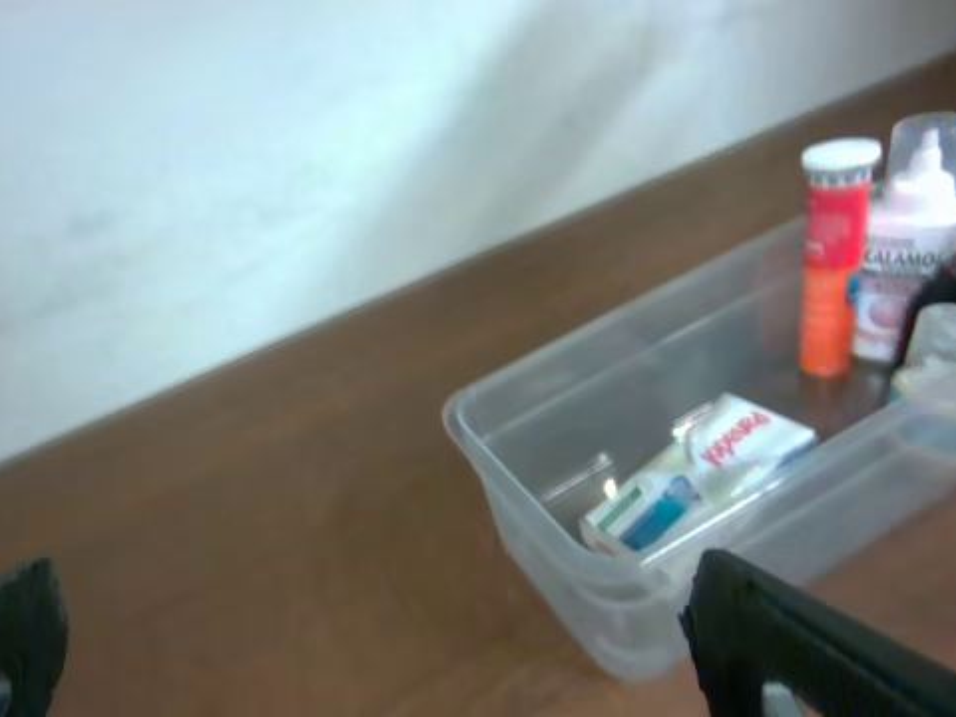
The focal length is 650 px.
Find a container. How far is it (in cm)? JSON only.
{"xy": [560, 425], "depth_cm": 36.4}
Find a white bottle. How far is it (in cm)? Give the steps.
Position in the image: (913, 220)
Edge pixels: (866, 358), (939, 149)
Span in the image = sqrt((939 - 866)^2 + (358 - 149)^2) = 221 px
Real span ≈ 12.6 cm
Distance = focal length * real span / span in the image = 650 * 12.6 / 221 = 37.1 cm
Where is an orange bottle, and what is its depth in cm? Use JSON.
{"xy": [839, 162], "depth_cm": 33.5}
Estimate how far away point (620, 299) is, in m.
0.535
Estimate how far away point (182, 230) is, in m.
0.558
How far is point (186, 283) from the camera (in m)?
0.580
